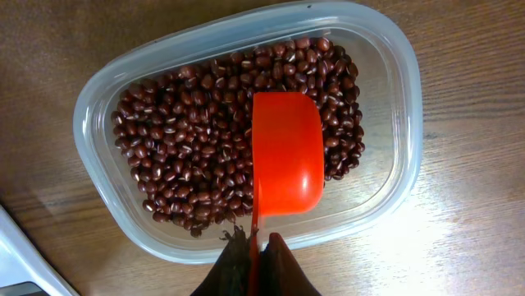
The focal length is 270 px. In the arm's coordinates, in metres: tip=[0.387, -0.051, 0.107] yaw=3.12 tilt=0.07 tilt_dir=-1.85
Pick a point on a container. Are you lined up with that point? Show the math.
Container: at (390, 56)
Spot straight below the gripper: (259, 215)
Error right in the image ≈ 0.056 m
Error up in the image ≈ 0.062 m
Image right, in the arm's axes = (cos(yaw), sin(yaw)) = (cos(3.12), sin(3.12)) = (-1.000, 0.022)
Image up, in the arm's axes = (-sin(yaw), cos(yaw)) = (-0.022, -1.000)
Move = error right * image right + error up * image up = 0.056 * (-1.000, 0.022) + 0.062 * (-0.022, -1.000) = (-0.057, -0.061) m
Target = tip + move = (0.387, -0.051) + (-0.057, -0.061) = (0.330, -0.112) m
Length of the move = sqrt((-0.057)^2 + (-0.061)^2) = 0.083 m
Lined up (within 0.02 m)? 0.083 >= 0.02, so no
